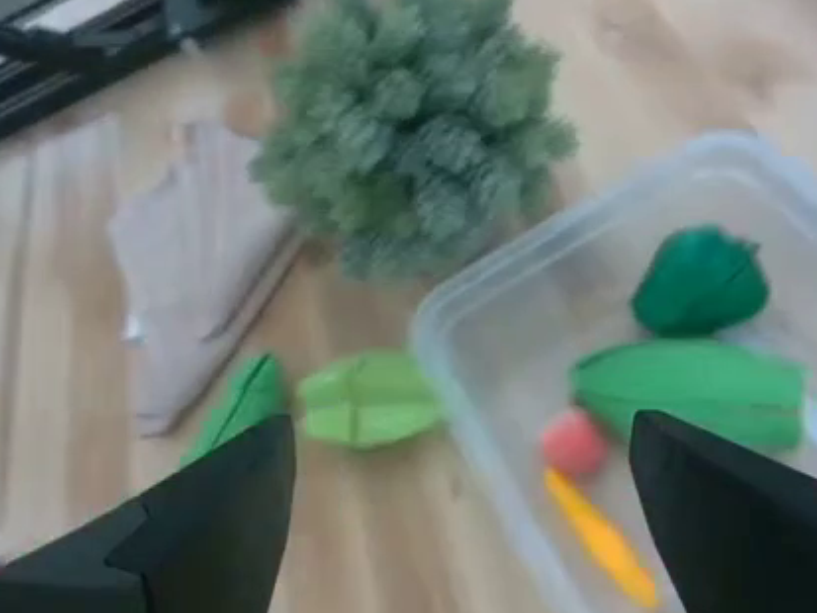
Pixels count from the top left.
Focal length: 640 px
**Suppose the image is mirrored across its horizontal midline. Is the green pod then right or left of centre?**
Right

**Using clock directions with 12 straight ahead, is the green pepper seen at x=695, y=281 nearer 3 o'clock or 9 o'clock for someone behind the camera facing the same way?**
3 o'clock

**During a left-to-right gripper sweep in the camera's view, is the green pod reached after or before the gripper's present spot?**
After

